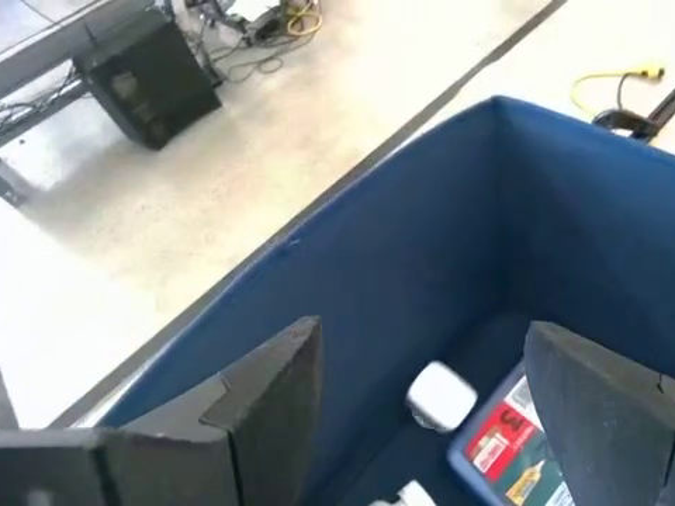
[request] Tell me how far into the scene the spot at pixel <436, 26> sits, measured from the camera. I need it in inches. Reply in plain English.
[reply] Relative to the camera, the spot at pixel <436, 26> sits at a depth of 97.4 inches.
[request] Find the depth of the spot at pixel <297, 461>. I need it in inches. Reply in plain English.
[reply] Relative to the camera, the spot at pixel <297, 461> sits at a depth of 3.5 inches.
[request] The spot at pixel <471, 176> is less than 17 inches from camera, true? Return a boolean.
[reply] True
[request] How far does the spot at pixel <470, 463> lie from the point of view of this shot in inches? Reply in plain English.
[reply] From the lens, the spot at pixel <470, 463> is about 14.4 inches away.
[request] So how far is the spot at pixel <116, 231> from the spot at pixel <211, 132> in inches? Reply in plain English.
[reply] The Euclidean distance from the spot at pixel <116, 231> to the spot at pixel <211, 132> measures 27.1 inches.
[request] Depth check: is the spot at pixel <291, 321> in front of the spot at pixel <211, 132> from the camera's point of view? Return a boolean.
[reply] True
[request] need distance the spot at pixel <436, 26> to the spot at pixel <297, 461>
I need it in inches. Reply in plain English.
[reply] The straight-line distance between the spot at pixel <436, 26> and the spot at pixel <297, 461> is 109.1 inches.
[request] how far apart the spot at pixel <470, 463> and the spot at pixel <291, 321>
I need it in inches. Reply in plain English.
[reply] The real-world distance between the spot at pixel <470, 463> and the spot at pixel <291, 321> is approximately 7.8 inches.
